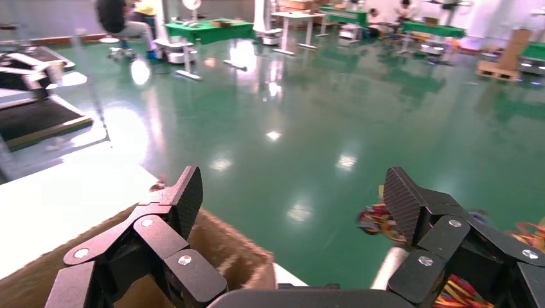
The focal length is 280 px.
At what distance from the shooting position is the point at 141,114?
294.8cm

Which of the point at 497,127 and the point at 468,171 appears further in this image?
the point at 497,127

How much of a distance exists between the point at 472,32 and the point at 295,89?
493.6 cm

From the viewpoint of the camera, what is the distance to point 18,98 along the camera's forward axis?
1.35m

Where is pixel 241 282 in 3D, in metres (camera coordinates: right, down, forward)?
(-0.055, 0.205, 0.457)

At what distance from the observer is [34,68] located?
1505 mm

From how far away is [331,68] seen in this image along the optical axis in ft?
14.49

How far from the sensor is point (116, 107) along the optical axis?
306.4cm

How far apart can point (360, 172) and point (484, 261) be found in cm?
223.5

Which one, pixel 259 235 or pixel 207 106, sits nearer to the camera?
pixel 259 235

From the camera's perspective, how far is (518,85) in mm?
4473

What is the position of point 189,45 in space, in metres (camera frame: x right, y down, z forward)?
(-1.191, -1.566, 3.892)

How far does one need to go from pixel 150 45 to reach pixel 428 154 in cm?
419.3

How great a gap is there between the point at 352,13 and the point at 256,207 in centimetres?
621.7

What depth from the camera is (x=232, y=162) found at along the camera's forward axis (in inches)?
91.08

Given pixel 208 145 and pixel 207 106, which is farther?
pixel 207 106

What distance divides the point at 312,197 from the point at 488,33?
6368 mm

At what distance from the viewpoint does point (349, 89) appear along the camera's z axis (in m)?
3.69

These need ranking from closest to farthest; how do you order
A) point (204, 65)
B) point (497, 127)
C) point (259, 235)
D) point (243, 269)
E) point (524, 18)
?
point (243, 269)
point (259, 235)
point (497, 127)
point (204, 65)
point (524, 18)

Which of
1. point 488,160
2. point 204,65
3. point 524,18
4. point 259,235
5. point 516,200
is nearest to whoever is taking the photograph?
point 259,235

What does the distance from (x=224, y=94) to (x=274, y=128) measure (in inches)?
40.16

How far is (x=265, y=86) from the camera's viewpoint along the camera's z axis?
365.0 centimetres

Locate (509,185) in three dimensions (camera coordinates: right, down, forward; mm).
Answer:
(1885, 223, 2230)
